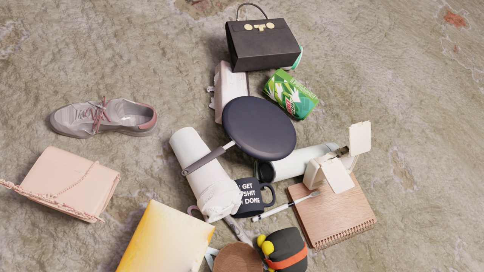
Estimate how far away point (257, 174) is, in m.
0.858
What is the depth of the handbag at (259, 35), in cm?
94.7
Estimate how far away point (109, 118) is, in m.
0.731
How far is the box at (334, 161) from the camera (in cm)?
81.8
